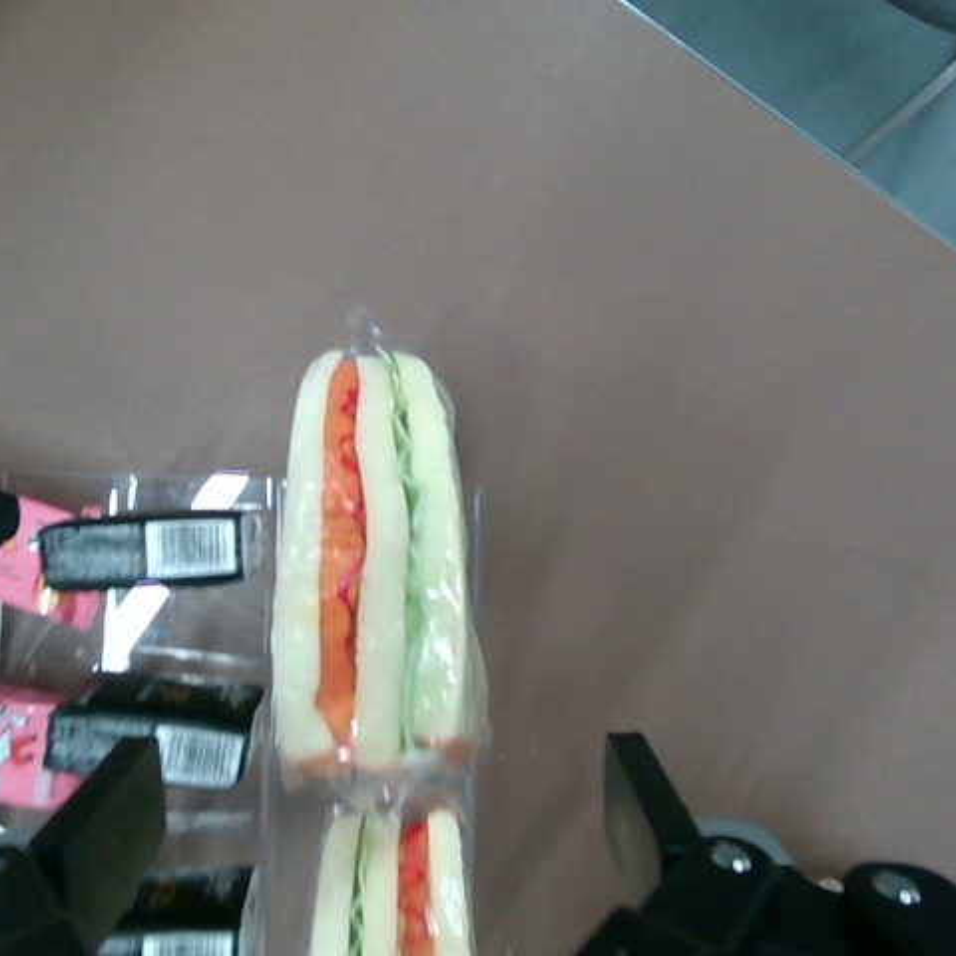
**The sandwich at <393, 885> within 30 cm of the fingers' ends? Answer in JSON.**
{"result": true}

